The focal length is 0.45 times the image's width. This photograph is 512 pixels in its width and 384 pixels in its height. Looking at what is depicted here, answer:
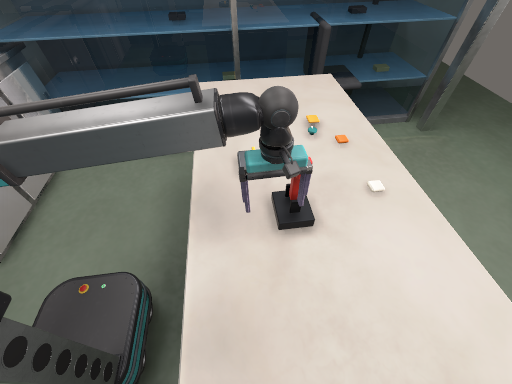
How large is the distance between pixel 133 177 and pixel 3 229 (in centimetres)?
89.6

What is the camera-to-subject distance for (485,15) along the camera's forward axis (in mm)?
1840

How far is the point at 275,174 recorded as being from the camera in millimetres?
516

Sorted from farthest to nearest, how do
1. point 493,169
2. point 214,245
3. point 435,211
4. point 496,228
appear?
point 493,169, point 496,228, point 435,211, point 214,245

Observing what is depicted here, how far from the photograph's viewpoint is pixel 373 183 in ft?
2.974

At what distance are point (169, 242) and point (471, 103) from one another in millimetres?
3797

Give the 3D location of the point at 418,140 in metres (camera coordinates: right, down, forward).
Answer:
(1.680, -0.532, 2.489)

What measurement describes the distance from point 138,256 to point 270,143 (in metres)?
1.568

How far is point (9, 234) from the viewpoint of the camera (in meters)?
1.657

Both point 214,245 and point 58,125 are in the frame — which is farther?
point 214,245

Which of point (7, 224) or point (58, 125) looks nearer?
point (58, 125)

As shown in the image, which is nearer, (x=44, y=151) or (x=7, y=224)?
(x=44, y=151)

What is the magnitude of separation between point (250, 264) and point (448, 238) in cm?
63.5

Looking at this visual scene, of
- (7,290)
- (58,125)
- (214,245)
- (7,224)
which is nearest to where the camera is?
(58,125)

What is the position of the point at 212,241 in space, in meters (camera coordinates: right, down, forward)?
(-0.139, 0.158, 0.768)

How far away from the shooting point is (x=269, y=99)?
15.49 inches

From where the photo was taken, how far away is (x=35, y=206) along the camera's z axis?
1.958m

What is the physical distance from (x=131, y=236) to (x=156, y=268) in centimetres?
35.1

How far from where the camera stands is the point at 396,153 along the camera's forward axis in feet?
7.726

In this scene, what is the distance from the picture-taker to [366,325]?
605 millimetres

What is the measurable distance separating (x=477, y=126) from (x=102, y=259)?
3.810 metres

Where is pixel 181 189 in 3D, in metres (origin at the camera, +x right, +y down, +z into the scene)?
(-0.640, -0.021, 2.067)

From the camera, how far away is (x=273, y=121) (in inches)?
15.89
